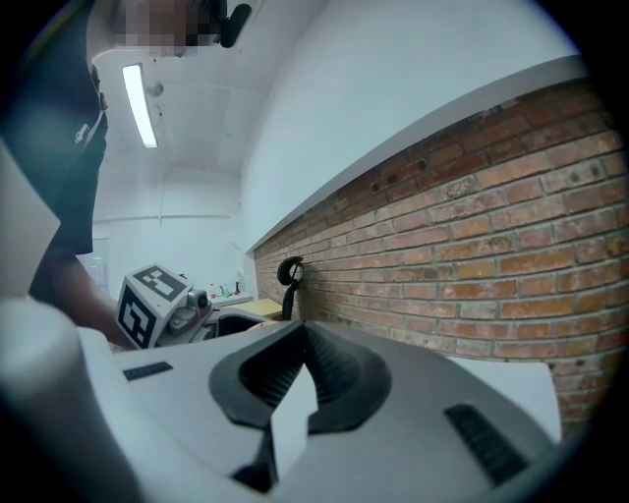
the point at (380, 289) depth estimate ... 21 inches
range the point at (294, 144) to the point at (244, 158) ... 79 inches
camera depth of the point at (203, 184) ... 81 inches
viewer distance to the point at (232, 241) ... 88 inches
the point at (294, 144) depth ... 31 inches
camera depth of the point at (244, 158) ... 86 inches
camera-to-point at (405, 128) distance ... 11 inches
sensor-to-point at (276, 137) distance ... 40 inches
